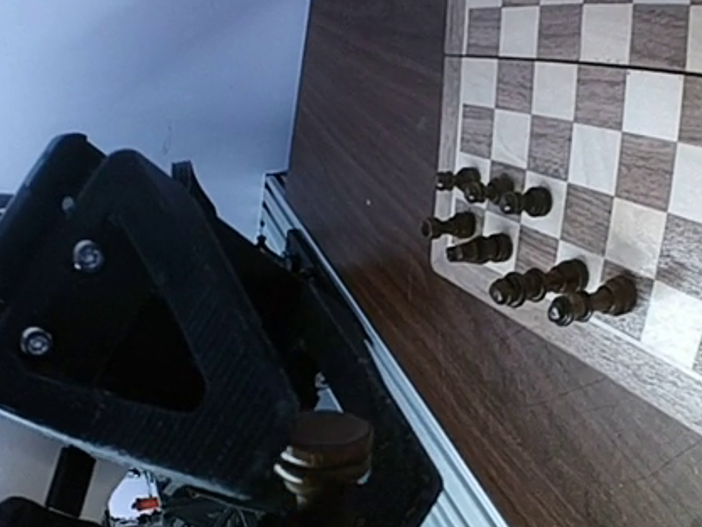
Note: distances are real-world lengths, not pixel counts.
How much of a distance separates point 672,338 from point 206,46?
1.847ft

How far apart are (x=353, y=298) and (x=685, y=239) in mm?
381

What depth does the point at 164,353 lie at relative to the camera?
0.409 feet

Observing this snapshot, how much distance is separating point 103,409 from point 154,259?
28mm

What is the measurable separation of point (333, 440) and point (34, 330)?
68mm

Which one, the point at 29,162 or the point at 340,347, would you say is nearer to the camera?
the point at 340,347

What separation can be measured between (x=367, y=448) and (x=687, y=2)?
21.7 centimetres

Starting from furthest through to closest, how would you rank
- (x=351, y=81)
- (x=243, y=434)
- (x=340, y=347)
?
(x=351, y=81) > (x=340, y=347) > (x=243, y=434)

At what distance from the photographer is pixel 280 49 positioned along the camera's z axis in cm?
63.7

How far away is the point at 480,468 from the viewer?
39.5 cm

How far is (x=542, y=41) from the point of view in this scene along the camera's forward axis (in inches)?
10.64

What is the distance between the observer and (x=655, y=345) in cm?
23.1

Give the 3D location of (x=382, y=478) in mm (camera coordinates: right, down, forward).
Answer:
(6, 40, 102)

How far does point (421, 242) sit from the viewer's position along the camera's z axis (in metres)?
0.445

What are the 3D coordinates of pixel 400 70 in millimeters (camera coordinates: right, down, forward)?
(41, -155, 443)

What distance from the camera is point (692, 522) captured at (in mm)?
232

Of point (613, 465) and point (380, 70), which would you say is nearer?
point (613, 465)

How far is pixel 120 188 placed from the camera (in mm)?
110

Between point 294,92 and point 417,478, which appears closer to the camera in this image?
point 417,478

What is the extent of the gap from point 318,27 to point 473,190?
1.180ft

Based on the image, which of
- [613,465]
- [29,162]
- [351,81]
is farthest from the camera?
[29,162]

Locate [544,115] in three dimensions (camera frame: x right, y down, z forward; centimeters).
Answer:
(10.1, -7.5, 27.9)

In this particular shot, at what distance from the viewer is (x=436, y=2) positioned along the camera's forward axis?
387 millimetres
